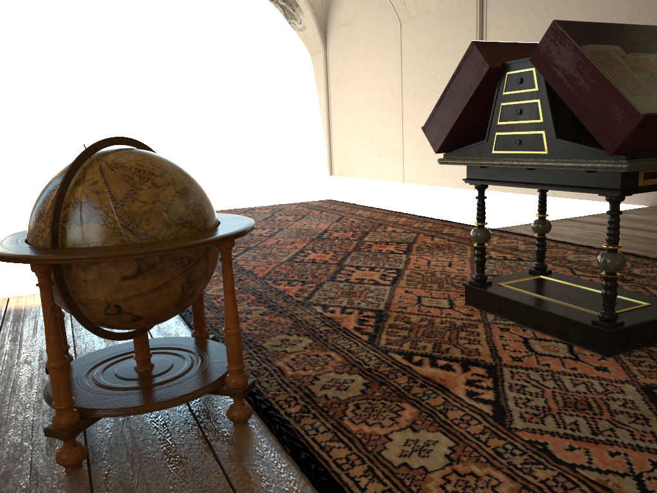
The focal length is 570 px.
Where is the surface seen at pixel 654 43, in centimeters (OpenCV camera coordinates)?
(192, -126, 336)

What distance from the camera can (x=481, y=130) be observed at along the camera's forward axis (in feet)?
14.0

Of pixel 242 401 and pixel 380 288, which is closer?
pixel 242 401

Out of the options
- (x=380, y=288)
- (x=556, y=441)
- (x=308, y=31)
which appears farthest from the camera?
(x=308, y=31)

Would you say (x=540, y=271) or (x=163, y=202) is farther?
(x=540, y=271)

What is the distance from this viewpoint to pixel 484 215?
4.35 metres

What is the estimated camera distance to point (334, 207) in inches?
439

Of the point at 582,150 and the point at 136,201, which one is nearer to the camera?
the point at 136,201

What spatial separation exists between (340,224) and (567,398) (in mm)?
6190

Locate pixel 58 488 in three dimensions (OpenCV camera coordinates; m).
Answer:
(-1.14, 0.98, 2.40)

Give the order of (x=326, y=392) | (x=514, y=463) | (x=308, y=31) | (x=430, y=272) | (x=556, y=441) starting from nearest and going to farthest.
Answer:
(x=514, y=463) < (x=556, y=441) < (x=326, y=392) < (x=430, y=272) < (x=308, y=31)

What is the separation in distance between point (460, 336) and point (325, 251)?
10.6ft

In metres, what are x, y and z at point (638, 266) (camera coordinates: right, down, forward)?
(2.99, 0.09, 5.50)

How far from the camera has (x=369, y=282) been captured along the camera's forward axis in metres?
5.36

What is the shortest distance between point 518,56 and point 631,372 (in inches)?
84.6

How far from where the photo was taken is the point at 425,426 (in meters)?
2.71

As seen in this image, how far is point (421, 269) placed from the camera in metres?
5.81

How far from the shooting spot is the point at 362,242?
24.1ft

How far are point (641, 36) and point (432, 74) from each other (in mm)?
11258

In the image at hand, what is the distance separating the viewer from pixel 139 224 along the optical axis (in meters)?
2.47

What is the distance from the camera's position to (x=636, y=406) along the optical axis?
281 cm

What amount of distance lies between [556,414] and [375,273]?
10.0 feet

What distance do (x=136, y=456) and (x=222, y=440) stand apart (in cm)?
39
